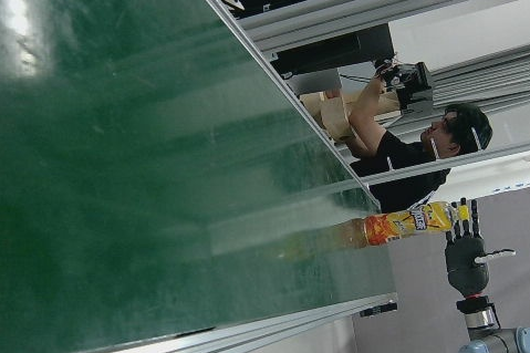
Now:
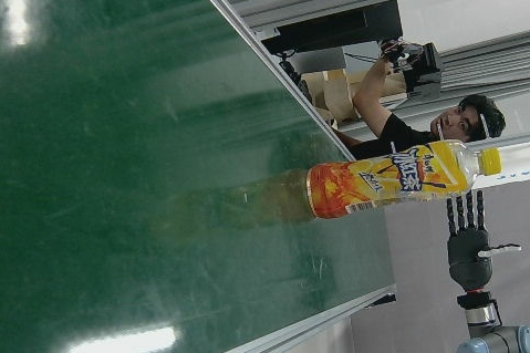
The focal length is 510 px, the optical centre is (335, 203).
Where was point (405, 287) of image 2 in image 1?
[406, 296]
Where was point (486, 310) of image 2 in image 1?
[484, 314]
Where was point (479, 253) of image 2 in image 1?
[476, 260]
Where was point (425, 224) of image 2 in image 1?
[423, 234]
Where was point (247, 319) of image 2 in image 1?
[272, 297]
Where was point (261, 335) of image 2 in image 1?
[283, 314]
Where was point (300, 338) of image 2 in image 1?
[314, 323]
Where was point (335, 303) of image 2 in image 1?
[342, 300]
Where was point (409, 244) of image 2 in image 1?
[408, 254]
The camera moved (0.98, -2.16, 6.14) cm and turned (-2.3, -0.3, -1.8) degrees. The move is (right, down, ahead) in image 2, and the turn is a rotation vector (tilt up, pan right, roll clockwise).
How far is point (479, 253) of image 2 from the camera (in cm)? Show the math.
In image 1: (476, 260)
Lens distortion: small
With the camera's turn undone = (476, 260) rotated by (2.3, 0.3, 1.8) degrees = (477, 244)
Shift in y = 244 − 253 = -9 px, too small to triangulate
Depth ≈ 133.0 cm
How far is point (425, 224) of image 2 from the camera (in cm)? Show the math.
In image 1: (423, 234)
Lens distortion: small
With the camera's turn undone = (423, 234) rotated by (2.3, 0.3, 1.8) degrees = (425, 216)
Shift in y = 216 − 224 = -8 px, too small to triangulate
Depth ≈ 172.1 cm
